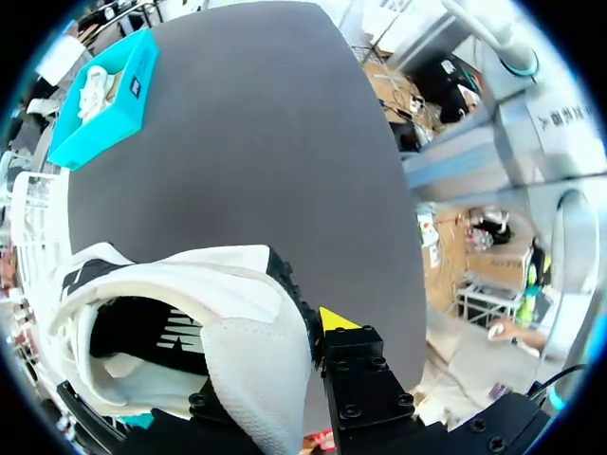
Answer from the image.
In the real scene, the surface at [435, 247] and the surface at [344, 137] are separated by 57.2 in, point to point.
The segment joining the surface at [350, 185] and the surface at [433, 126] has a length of 71.7 in.
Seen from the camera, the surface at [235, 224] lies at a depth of 15.0 in.
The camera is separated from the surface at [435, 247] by 55.4 in.
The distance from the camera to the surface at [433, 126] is 57.2 in.
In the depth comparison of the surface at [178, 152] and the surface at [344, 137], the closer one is the surface at [178, 152].
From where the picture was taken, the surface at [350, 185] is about 17.1 in away.
